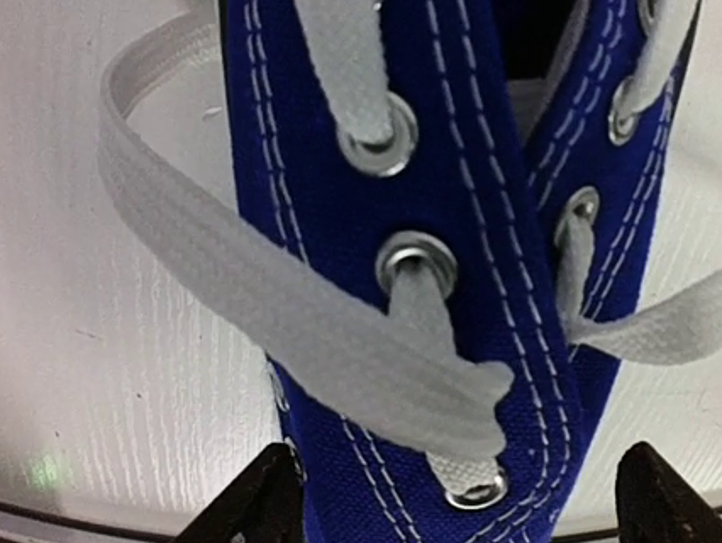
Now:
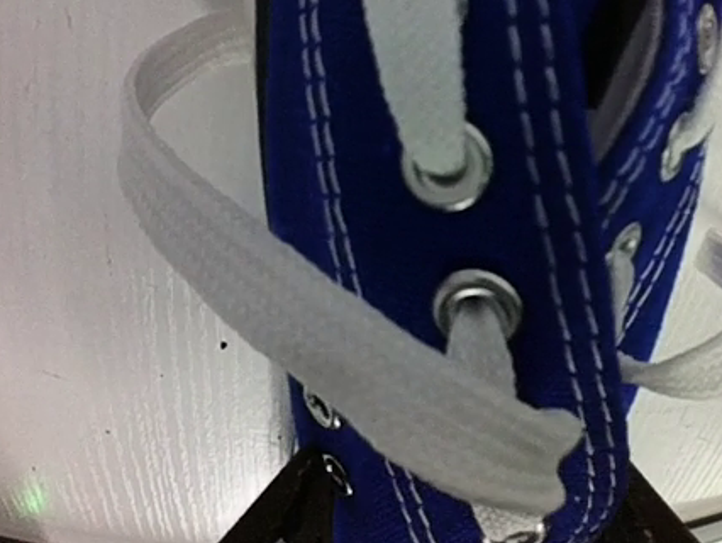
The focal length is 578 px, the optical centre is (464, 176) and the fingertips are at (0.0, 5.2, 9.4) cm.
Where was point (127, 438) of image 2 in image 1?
[158, 403]
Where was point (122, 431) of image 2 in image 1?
[154, 395]
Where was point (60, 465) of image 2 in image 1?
[85, 431]
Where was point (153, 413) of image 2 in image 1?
[187, 376]
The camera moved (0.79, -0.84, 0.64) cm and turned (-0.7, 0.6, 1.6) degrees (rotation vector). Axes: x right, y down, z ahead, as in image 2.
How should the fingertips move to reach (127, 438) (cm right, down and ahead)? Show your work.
In image 1: (158, 403)
Lens distortion: too large to triangulate
Depth by eye ≈ 12.4 cm
Right of the camera ≈ -8.9 cm
Down from the camera ≈ 6.9 cm
Offset = (right, down, depth) − fingertips = (-8.9, 6.9, 12.4) − (0.0, 5.2, 9.4) = (-8.9, 1.7, 3.0) cm
Would closing now pinch that exact spot? no
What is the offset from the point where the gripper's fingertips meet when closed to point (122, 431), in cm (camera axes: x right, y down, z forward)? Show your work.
In image 1: (154, 395)
Lens distortion: too large to triangulate
Depth by eye ≈ 12.2 cm
Right of the camera ≈ -8.9 cm
Down from the camera ≈ 6.6 cm
Offset = (right, down, depth) − fingertips = (-8.9, 6.6, 12.2) − (0.0, 5.2, 9.4) = (-8.9, 1.4, 2.8) cm
Would closing now pinch that exact spot? no
